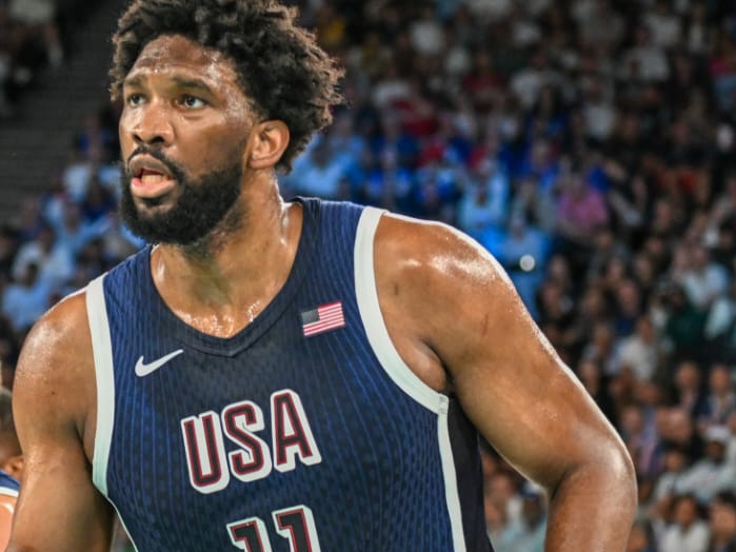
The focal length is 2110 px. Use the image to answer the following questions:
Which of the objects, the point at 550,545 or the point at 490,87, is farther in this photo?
the point at 490,87

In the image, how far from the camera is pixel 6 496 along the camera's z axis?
5582mm

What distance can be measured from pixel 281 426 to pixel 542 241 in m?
15.4

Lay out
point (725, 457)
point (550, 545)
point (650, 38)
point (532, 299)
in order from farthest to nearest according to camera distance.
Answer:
point (650, 38), point (532, 299), point (725, 457), point (550, 545)

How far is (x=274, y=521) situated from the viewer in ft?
12.6

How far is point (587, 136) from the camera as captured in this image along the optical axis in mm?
20717

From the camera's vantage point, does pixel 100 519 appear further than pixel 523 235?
No

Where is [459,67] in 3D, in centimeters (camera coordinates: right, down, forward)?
(95, -218, 2227)

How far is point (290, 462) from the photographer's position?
12.6 feet

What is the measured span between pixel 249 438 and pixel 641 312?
13.9 metres

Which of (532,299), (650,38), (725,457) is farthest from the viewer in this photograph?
(650,38)

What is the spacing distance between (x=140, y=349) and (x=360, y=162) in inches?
644

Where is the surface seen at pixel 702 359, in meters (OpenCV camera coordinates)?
(2.57, 0.65, 16.46)

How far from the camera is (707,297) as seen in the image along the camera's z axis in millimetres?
17567

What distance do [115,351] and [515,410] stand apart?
79 cm

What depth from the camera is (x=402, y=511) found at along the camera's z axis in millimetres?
3829

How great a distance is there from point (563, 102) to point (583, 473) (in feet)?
57.9

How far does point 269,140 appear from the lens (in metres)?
4.09

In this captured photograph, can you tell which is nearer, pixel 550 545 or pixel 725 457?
pixel 550 545

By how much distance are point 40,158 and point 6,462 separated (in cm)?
1692

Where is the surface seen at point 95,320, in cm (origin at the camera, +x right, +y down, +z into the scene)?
(-53, 9, 412)

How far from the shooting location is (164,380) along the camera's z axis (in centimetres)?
398

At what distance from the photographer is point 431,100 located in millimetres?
21787
